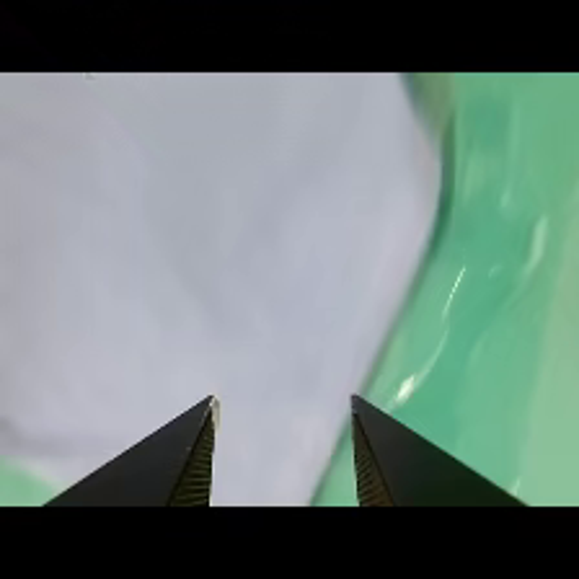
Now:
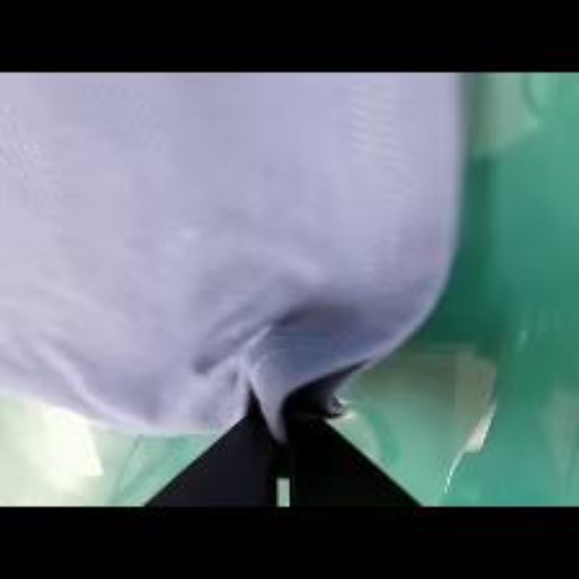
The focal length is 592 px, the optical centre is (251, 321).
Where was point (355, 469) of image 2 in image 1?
on the gripper
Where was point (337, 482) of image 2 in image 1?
on the gripper
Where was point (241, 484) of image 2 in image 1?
on the gripper
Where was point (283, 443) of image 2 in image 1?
on the gripper
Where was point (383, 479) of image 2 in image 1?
on the gripper
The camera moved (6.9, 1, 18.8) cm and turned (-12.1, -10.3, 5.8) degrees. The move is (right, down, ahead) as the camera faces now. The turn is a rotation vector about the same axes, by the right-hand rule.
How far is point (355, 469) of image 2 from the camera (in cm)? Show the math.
Match in image 1: it moves with the camera, so can't triangulate
Depth ~ 11.9 cm
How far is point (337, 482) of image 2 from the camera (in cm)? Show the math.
Match in image 1: it moves with the camera, so can't triangulate
Depth ~ 11.3 cm
